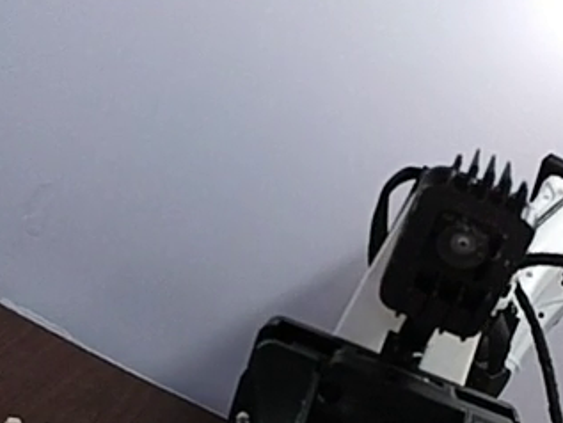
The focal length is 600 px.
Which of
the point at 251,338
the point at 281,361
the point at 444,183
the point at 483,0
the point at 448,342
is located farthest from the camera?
the point at 251,338

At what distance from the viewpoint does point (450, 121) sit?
2.232 ft

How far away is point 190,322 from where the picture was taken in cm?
74.3

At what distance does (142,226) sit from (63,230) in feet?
0.372

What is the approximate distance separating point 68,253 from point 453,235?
0.675 m

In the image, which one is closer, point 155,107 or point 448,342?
point 448,342

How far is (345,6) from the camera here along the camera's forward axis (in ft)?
2.232

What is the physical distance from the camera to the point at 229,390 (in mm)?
748

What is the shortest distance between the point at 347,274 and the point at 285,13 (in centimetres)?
32.3

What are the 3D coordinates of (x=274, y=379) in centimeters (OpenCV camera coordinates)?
(-0.3, 5.1, 17.7)

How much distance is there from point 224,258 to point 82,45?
32.8cm

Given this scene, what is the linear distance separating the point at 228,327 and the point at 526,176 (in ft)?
1.351

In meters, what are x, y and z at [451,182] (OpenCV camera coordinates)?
(0.046, -0.009, 0.159)

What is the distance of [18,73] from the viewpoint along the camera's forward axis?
2.407ft

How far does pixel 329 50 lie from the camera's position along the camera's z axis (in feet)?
2.259

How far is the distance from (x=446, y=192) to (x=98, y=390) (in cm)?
56.0

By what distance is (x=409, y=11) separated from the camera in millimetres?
672

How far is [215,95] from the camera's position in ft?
2.325

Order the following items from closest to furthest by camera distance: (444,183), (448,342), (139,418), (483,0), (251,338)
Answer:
(444,183) < (448,342) < (139,418) < (483,0) < (251,338)

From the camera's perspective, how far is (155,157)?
2.378 ft

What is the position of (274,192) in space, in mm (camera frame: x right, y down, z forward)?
(-8, -22, 714)

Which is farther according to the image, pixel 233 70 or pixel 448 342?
pixel 233 70

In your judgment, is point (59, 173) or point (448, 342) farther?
point (59, 173)
